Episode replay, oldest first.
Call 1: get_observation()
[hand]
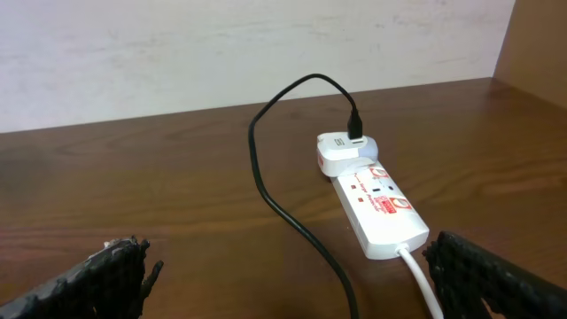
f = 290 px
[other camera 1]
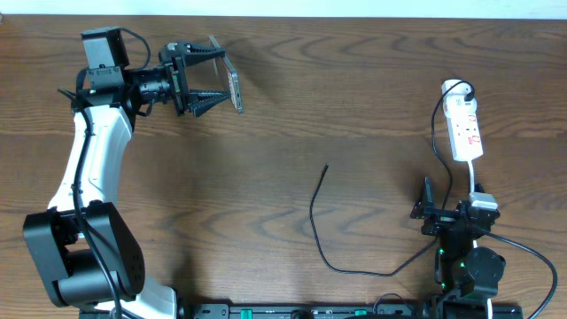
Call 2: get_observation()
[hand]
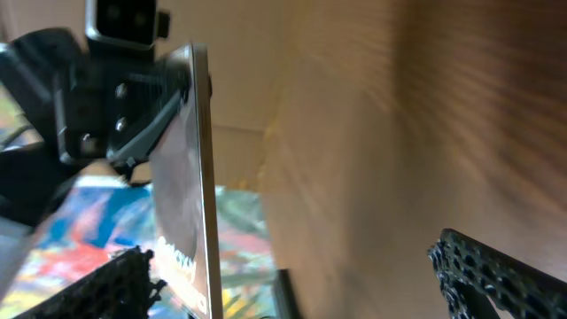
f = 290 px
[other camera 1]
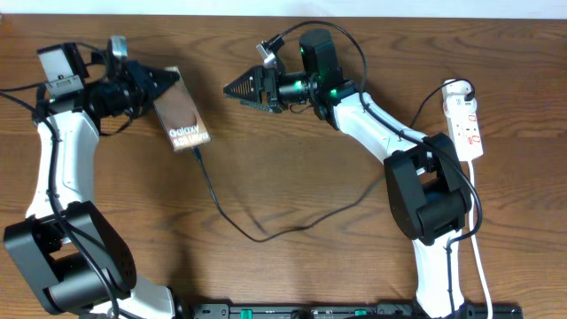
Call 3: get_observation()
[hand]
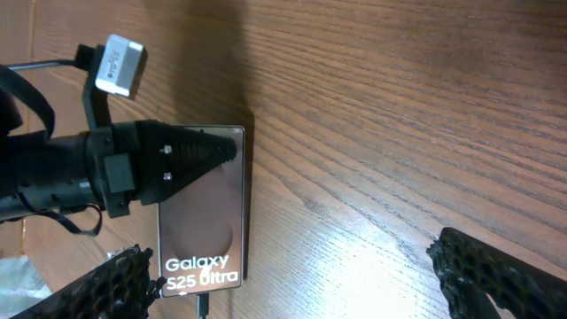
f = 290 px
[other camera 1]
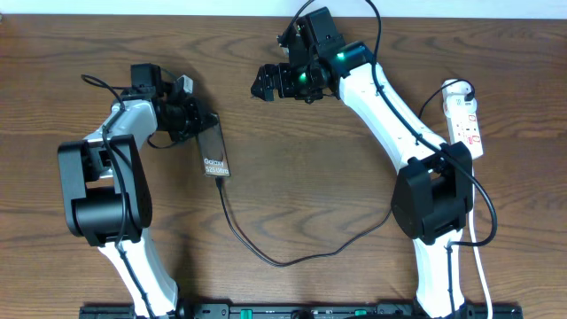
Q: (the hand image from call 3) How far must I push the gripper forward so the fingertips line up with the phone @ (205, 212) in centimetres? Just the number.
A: 14.5
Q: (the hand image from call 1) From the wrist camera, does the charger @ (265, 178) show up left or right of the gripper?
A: left
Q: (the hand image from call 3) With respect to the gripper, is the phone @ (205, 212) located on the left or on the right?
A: left
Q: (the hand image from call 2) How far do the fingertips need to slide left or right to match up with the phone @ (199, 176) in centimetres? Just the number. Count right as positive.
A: -4.3
